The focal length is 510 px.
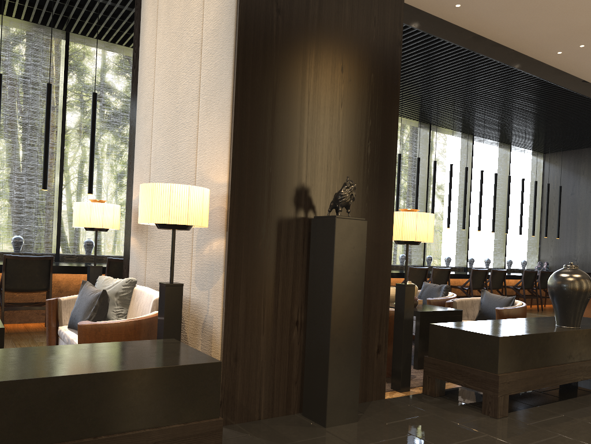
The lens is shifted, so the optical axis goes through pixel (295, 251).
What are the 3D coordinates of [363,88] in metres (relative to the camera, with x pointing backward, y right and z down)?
(-3.36, 0.45, -1.07)

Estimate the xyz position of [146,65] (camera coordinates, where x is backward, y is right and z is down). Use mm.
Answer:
(-4321, -1257, -1581)

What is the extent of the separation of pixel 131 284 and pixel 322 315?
1.58 metres

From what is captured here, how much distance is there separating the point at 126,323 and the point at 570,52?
7.82 metres

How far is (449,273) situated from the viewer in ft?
29.3

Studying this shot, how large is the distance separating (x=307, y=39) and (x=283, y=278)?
146cm

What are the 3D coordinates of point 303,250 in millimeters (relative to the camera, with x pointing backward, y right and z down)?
(-3135, 48, -14)

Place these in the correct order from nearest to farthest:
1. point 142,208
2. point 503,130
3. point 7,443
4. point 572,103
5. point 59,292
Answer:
point 7,443 → point 142,208 → point 59,292 → point 572,103 → point 503,130

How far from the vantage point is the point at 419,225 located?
11.9 ft

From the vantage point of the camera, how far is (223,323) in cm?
290

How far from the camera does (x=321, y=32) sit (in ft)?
10.4

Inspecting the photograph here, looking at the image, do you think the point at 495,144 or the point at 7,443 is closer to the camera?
the point at 7,443

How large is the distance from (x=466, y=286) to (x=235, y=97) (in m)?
7.94

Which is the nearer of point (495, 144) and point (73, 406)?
point (73, 406)

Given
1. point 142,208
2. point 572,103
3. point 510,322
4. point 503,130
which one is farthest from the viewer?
point 503,130

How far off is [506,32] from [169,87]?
545cm

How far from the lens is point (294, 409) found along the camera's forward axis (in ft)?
10.3

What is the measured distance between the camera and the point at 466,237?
12252 mm

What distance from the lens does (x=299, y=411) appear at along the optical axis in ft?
10.4

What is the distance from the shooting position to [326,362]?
292 cm

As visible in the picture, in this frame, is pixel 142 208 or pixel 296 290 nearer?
pixel 142 208

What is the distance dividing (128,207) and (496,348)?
3.25 m

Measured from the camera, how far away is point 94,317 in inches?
137
